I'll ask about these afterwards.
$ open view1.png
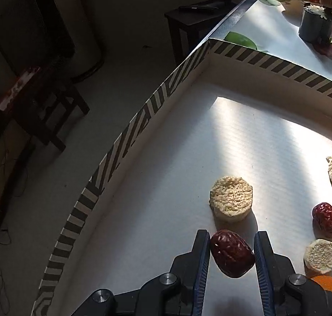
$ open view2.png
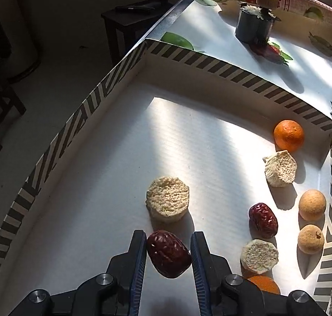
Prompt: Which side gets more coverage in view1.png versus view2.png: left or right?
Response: left

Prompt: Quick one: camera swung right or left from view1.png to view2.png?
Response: right

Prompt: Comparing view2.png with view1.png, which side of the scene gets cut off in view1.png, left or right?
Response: right

